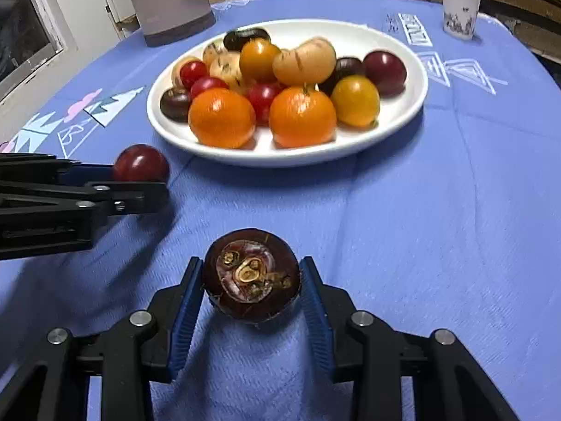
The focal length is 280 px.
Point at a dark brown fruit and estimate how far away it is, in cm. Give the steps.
Pixel: (250, 269)
Edges: (207, 293), (295, 256)
Size in pixels = sqrt((295 - 207)^2 + (293 - 256)^2) = 95 px
Real size ≈ 3.9 cm
Depth = focal length * real size / size in pixels = 280 * 3.9 / 95 = 11.5 cm
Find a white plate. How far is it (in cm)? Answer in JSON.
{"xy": [350, 39], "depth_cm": 28.0}
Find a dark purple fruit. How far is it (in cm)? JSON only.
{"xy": [176, 100], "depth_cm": 23.1}
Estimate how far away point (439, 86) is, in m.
0.228
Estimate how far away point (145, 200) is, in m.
0.154
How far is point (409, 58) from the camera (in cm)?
21.4
